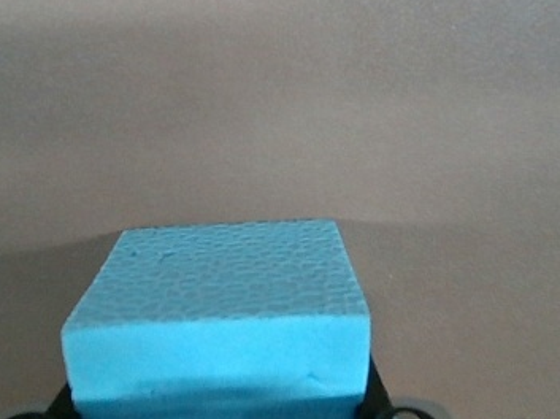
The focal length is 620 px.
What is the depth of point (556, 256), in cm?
17.3
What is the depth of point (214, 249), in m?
0.15
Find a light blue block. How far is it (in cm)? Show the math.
Pixel: (216, 340)
Edge pixels: (67, 367), (367, 367)
Size in pixels = 367 - 67 = 300 px
Real size ≈ 5.6 cm
Depth = focal length · real size / size in pixels = 620 · 5.6 / 300 = 11.6 cm
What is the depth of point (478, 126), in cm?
16.3
